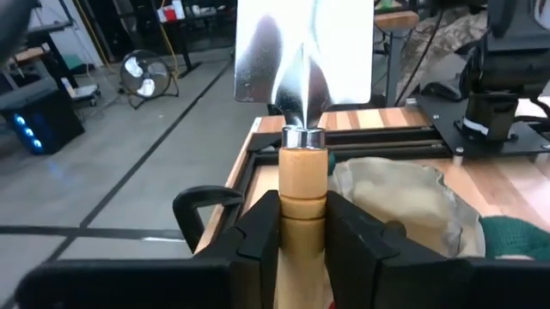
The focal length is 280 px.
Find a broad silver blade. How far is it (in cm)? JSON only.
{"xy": [304, 46], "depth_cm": 9.4}
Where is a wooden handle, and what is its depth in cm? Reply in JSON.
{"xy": [302, 162], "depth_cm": 9.6}
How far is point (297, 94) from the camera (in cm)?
9.7
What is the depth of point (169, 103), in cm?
331.9
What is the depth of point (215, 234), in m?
0.36
